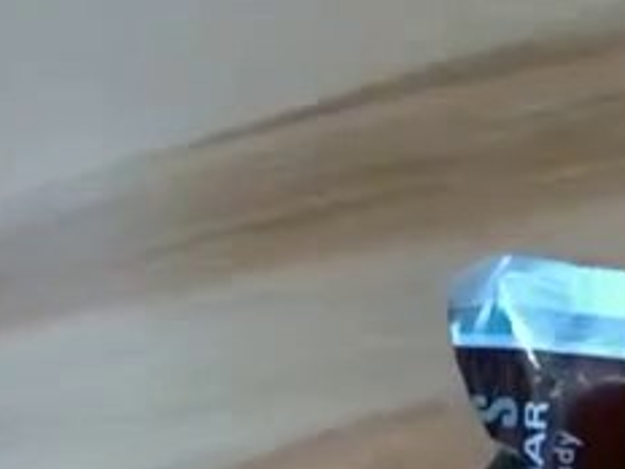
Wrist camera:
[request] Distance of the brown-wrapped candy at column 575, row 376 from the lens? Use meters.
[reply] Estimated at 0.090 m.
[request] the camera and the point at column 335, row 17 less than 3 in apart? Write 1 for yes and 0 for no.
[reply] 0
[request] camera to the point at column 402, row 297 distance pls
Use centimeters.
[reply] The camera is 12.3 cm from the point at column 402, row 297.
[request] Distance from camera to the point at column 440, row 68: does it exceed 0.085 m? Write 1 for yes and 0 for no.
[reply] 1
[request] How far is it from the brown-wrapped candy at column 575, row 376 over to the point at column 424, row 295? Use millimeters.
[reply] About 35 mm apart.
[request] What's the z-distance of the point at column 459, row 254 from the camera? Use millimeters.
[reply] Approximately 119 mm.
